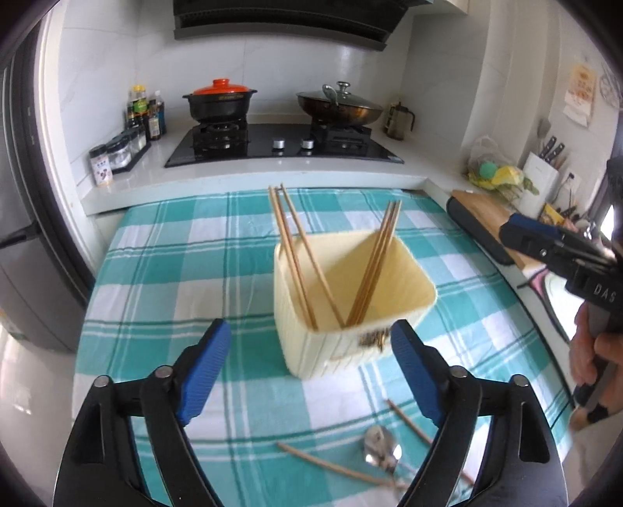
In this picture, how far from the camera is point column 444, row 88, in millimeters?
Approximately 697 mm
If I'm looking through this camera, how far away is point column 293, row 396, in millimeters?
Approximately 258 mm
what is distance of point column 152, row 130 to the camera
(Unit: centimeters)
Approximately 70.4 cm
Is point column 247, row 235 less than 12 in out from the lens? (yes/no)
No
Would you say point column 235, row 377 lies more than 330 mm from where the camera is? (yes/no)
No
